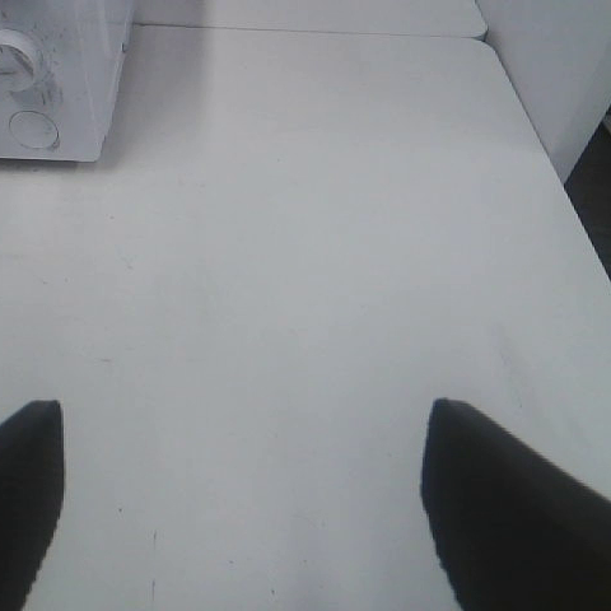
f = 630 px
### Please tell me the depth of the round button at pixel [33, 127] as seen from the camera. I need it in cm. Roughly is fine.
49 cm.

### the move, not forward, that aims the claw at the microwave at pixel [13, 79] in cm? Roughly is fine.
Left by 15 cm, up by 5 cm.

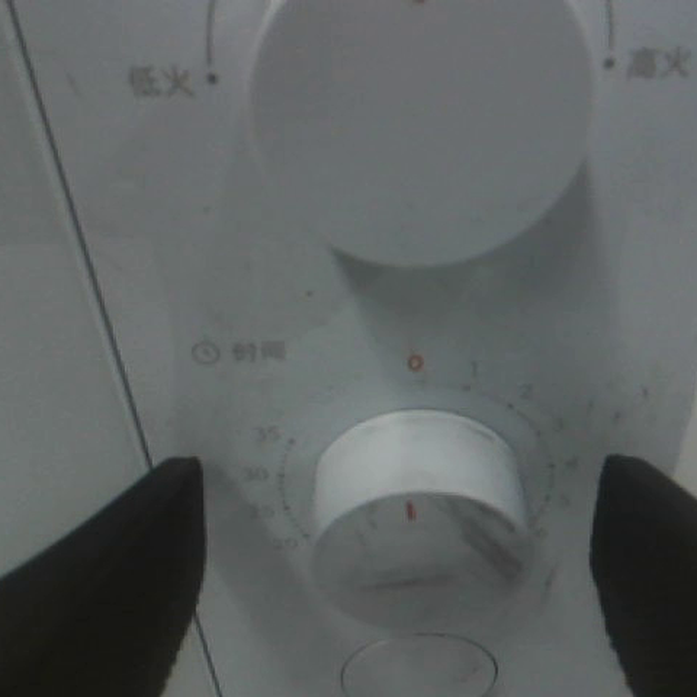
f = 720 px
### Please tell me the depth of the round button at pixel [418, 127] as seen from the camera. I need it in cm. Roughly is fine.
8 cm.

### the move, not forward, that aims the claw at the round button at pixel [418, 127] in cm? Roughly is fine.
Right by 0 cm, up by 6 cm.

